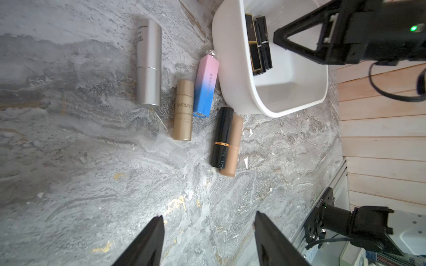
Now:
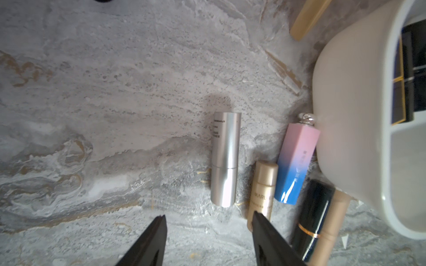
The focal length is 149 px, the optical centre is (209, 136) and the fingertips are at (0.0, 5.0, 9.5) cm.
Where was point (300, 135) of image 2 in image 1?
[207, 62]
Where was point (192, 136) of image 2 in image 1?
[115, 45]
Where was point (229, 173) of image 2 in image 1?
[153, 73]
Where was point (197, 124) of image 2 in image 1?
[120, 36]
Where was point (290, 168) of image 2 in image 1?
[202, 85]
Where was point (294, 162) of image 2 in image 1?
[205, 81]
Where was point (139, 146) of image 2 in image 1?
[45, 36]
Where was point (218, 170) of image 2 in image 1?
[142, 70]
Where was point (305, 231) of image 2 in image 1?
[218, 144]
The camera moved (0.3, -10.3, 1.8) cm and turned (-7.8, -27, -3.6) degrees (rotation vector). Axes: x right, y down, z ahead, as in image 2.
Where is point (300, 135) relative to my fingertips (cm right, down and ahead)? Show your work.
Same point in image 1: (207, 62)
Lens distortion: small
Corrected for the turn = (207, 62) rotated by (7.8, 27, 3.6) degrees = (293, 25)
Shift in y = 25 - 135 = -110 px
Pixels from centre = 25 - 136 = -111 px
Depth = (focal length * move down - pixels from centre * move ahead) / shift = (149 * (-10.3) - (-111) * 1.8) / (-110) = (-1534.7 - (-199.8)) / (-110) = -1334.9 / (-110) = 12.1 cm
Right of the camera = (x - centre x) * depth / focal length = (300 - 209) * 12.1 / 149 = 7.4 cm
Down from the camera = (y - centre y) * depth / focal length = (135 - 136) * 12.1 / 149 = -0.1 cm
From the fingertips = (right, down, depth) - fingertips = (7.4, -0.1, 12.1) - (0.0, 5.0, 9.5) = (7.4, -5.1, 2.6) cm
Between the fingers? no
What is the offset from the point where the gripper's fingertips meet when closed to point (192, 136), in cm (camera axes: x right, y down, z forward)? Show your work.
Same point in image 1: (115, 45)
Lens distortion: small
Corrected for the turn = (115, 45) rotated by (7.8, 27, 3.6) degrees = (197, 28)
Shift in y = 28 - 136 = -108 px
Pixels from centre = 28 - 136 = -108 px
Depth = (focal length * move down - pixels from centre * move ahead) / shift = (149 * (-10.3) - (-108) * 1.8) / (-108) = (-1534.7 - (-194.4)) / (-108) = -1340.3 / (-108) = 12.4 cm
Right of the camera = (x - centre x) * depth / focal length = (192 - 209) * 12.4 / 149 = -1.4 cm
Down from the camera = (y - centre y) * depth / focal length = (136 - 136) * 12.4 / 149 = 0.0 cm
From the fingertips = (right, down, depth) - fingertips = (-1.4, 0.0, 12.4) - (0.0, 5.0, 9.5) = (-1.4, -5.0, 2.9) cm
Between the fingers? no
